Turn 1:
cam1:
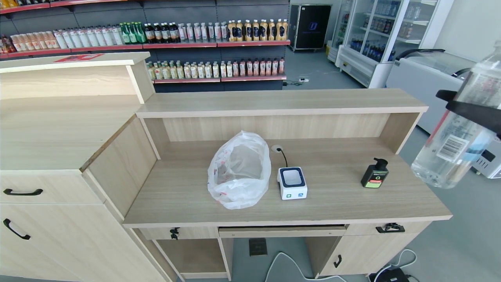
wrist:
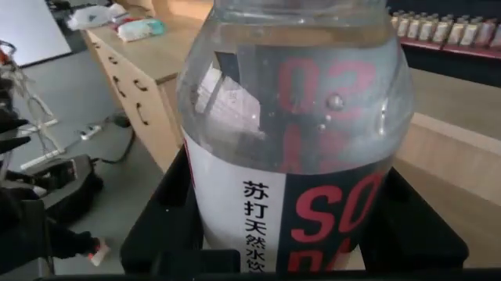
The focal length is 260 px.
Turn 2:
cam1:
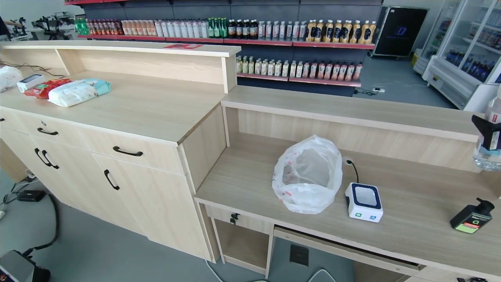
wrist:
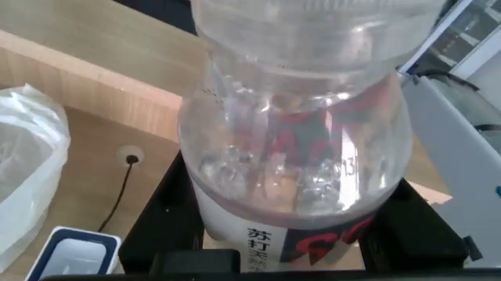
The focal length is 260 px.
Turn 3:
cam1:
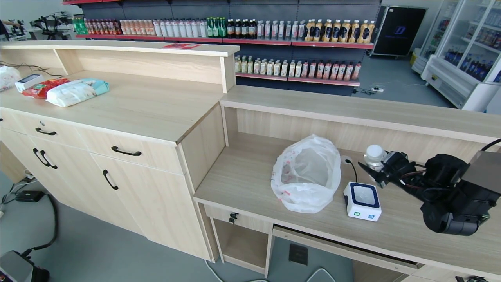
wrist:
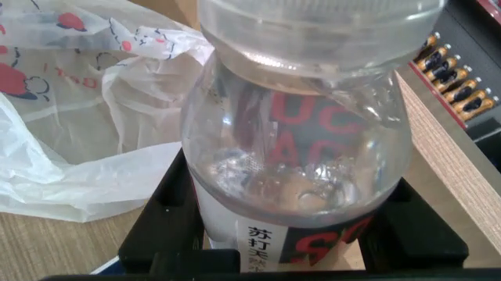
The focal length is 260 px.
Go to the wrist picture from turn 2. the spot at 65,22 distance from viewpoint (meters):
0.35
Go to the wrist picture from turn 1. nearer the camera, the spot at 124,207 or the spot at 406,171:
spot at 406,171
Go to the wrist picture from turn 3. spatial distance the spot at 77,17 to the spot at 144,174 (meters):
0.18
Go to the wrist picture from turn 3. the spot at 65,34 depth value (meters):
0.25
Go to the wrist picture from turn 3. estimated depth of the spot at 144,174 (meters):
0.24
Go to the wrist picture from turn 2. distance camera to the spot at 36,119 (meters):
0.42
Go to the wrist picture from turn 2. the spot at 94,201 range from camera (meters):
0.48
